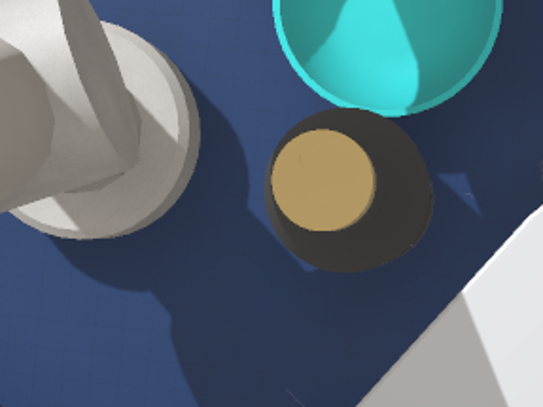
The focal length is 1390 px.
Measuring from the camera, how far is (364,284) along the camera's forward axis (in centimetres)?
64.2

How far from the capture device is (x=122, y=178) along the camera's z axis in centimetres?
62.1

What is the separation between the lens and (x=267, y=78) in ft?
2.131

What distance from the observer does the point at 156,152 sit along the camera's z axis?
2.033 ft
